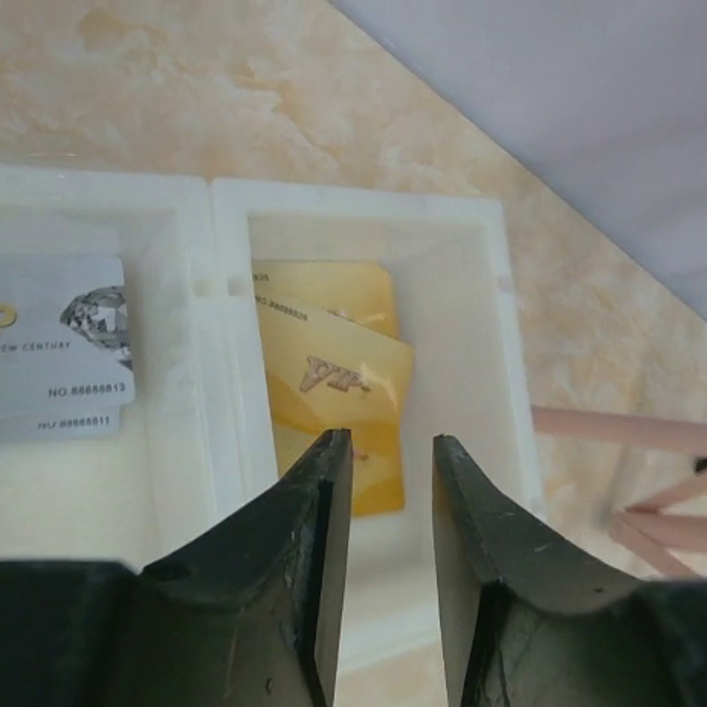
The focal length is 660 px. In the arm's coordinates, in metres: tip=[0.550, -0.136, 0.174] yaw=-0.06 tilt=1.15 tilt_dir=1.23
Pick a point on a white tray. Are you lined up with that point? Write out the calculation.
White tray: at (213, 306)
Spot straight below the gripper: (195, 473)
Error right in the picture ≈ -0.021 m (measured in the arm's xy plane; from this camera angle, the point appears right of the landing spot)
Error up in the picture ≈ 0.047 m
Picture right, in the arm's axes = (cos(yaw), sin(yaw)) = (cos(-0.06), sin(-0.06)) = (0.998, -0.060)
Picture up, in the arm's axes = (-sin(yaw), cos(yaw)) = (0.060, 0.998)
Move = error right × picture right + error up × picture up = -0.021 × (0.998, -0.060) + 0.047 × (0.060, 0.998) = (-0.018, 0.048) m
New position = tip + move = (0.550, -0.136) + (-0.018, 0.048) = (0.532, -0.088) m
Length of the move = √((-0.018)² + 0.048²) = 0.051 m
Lined up (within 0.02 m)? 0.051 ≥ 0.02, so no
